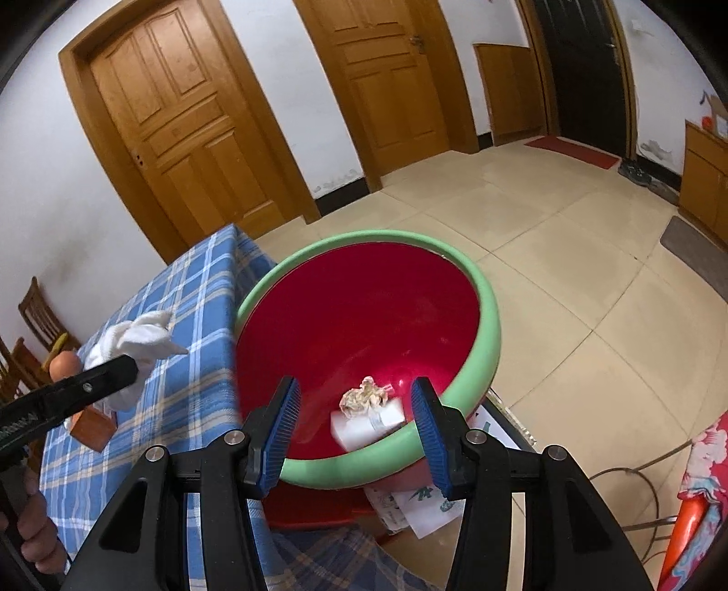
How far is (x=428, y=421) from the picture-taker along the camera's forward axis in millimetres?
91

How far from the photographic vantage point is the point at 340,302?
33.2 centimetres

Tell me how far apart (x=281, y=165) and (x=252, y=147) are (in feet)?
0.729

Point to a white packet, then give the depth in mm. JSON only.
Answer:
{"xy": [369, 425], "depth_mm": 353}

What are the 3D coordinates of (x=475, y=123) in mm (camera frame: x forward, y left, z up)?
(1608, -865, 1388)

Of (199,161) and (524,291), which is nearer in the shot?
(524,291)

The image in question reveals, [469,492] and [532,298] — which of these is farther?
[532,298]

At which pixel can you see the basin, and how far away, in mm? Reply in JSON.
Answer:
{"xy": [489, 337], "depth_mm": 148}

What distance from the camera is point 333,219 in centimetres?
158.1

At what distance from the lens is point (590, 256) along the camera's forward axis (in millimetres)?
789

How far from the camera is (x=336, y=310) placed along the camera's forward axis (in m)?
0.337

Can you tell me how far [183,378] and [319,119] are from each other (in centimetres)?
154.9

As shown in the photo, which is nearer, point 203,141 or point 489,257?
point 489,257

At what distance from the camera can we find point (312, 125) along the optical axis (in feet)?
4.219

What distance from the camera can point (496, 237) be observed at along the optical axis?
3.362 feet

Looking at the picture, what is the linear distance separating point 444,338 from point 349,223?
4.157 ft

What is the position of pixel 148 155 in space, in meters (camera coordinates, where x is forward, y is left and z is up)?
(1.142, 1.264, 0.940)

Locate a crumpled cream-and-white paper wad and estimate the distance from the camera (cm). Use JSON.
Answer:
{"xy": [364, 396], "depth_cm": 38.7}

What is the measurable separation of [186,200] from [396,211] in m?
1.286

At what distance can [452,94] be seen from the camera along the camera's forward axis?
1.476 m
